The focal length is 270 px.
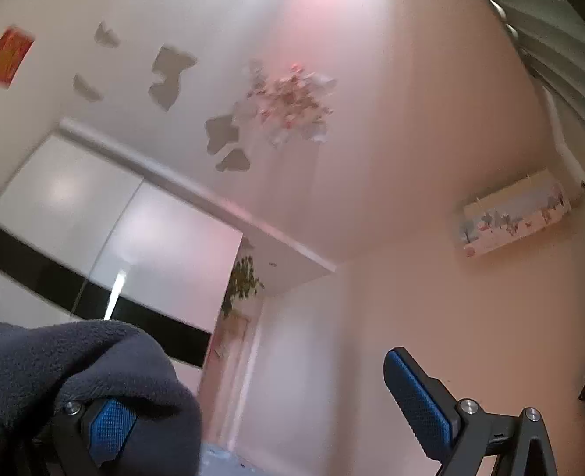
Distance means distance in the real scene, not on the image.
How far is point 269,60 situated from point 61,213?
1.707 meters

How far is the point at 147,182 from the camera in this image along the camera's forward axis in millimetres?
1956

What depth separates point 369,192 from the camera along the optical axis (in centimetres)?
185.8

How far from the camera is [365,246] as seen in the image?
7.685 feet

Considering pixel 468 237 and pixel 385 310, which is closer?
pixel 468 237

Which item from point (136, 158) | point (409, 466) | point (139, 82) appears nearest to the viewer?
point (409, 466)

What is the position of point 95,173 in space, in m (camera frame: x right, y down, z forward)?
(-1.524, -0.566, 1.658)

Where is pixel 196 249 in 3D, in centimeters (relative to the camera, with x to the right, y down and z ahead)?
(-74.2, 8.3, 199.1)

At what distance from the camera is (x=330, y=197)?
2007 millimetres

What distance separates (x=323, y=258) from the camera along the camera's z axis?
266.6 centimetres

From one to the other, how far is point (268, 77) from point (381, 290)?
5.744 ft

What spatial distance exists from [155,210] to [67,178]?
2.648 feet

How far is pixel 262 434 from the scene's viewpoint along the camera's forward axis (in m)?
2.305

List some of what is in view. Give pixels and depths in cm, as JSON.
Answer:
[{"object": "door", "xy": [235, 365], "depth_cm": 325.7}]

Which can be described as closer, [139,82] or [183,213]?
[139,82]

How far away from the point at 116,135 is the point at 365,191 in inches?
80.78

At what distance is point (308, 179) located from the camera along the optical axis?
1906mm

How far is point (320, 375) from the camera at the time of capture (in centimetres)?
218.8
